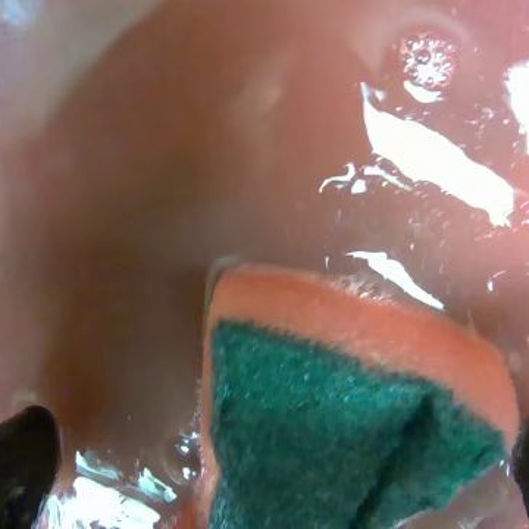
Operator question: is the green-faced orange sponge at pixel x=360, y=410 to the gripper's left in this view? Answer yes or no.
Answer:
no
